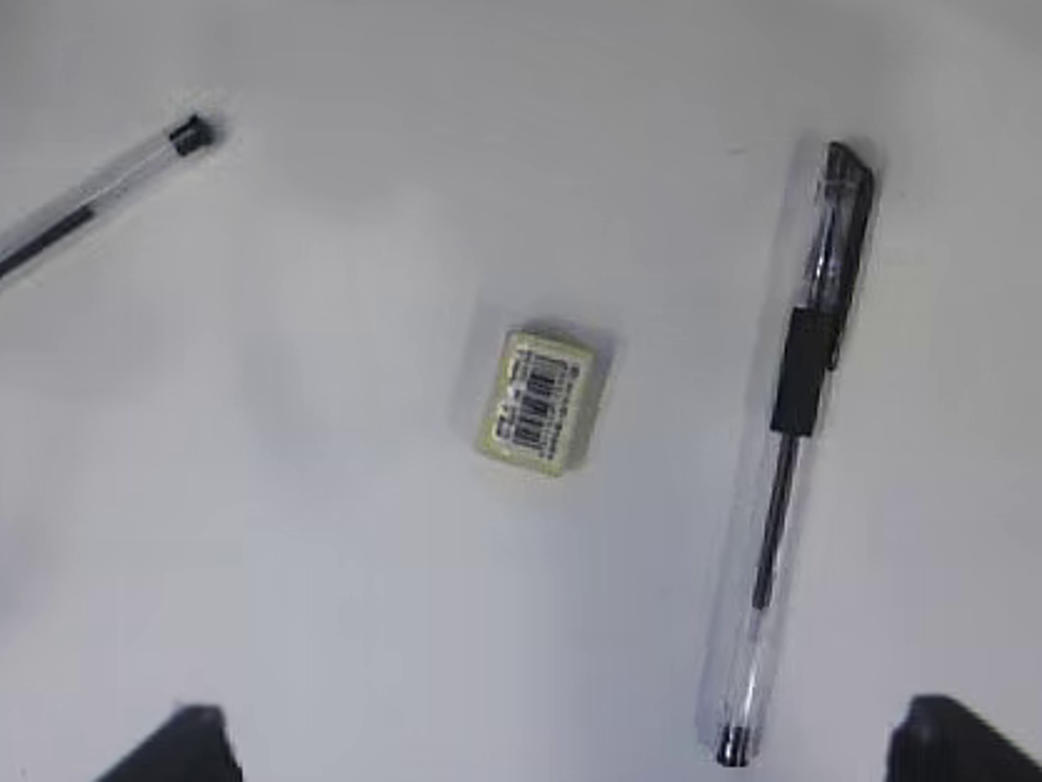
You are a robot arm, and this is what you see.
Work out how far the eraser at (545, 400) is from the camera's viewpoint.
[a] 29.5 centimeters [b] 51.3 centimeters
[a]

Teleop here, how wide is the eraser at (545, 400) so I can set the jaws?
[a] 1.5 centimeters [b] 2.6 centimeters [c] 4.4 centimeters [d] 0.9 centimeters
[b]

